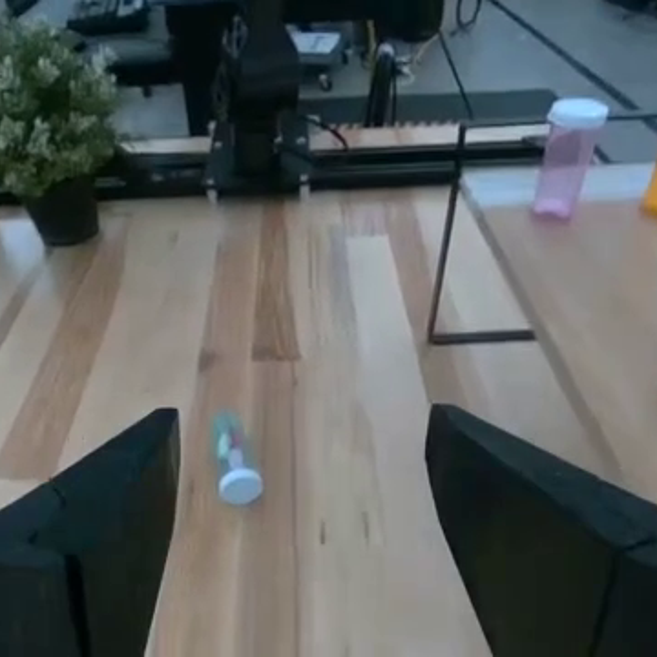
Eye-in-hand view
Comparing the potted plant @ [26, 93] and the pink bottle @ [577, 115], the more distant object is the potted plant.
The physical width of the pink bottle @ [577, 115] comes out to 2.5 cm.
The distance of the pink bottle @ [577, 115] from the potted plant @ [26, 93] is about 42.7 cm.
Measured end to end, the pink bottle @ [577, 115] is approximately 6.4 cm.
